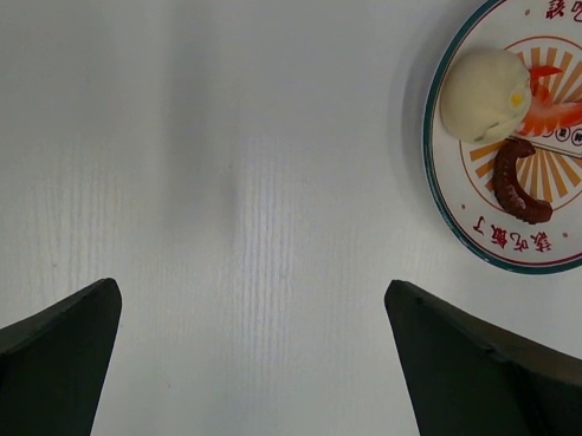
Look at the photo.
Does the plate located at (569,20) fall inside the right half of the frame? yes
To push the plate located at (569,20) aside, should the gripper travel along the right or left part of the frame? right
